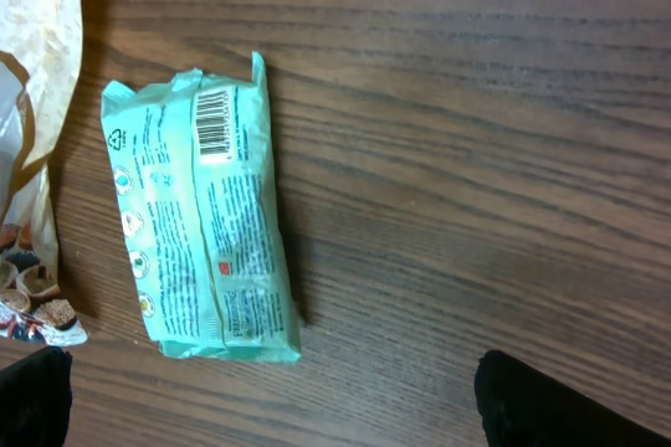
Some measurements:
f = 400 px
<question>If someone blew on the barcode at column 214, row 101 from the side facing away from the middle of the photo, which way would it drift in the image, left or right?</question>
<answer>right</answer>
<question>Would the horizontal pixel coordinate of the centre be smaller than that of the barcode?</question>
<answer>no</answer>
